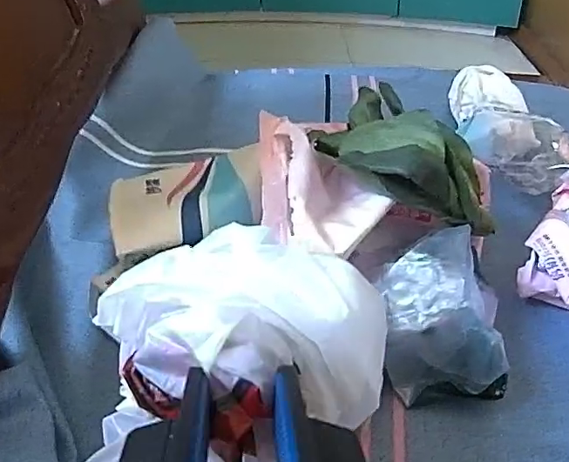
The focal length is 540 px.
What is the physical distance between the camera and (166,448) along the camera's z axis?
0.284 ft

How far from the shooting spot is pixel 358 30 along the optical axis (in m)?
1.548

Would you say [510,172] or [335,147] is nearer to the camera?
[335,147]

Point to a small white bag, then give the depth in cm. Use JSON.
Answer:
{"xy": [485, 92], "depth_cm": 34.1}

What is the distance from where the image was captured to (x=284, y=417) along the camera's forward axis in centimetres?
9.8

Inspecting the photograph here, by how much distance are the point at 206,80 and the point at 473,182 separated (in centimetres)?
25.6

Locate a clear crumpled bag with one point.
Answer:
(434, 309)

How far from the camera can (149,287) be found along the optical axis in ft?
0.446

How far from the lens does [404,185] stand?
0.210 m

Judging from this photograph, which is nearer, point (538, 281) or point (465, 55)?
point (538, 281)

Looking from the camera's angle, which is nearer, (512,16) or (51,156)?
(51,156)

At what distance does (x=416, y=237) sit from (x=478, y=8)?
1.605 m

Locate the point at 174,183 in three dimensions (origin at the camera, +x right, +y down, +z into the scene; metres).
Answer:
(-0.056, -0.025, 0.268)

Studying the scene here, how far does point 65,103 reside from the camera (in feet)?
0.827

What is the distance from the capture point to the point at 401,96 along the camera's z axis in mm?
391

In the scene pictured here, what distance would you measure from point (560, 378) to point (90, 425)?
0.214 meters

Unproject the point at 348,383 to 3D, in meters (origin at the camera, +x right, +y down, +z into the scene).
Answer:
(0.017, 0.039, 0.132)

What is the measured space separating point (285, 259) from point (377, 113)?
0.344 feet

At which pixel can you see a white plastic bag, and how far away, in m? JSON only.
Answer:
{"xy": [250, 300], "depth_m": 0.132}

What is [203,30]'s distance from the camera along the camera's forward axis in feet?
4.926
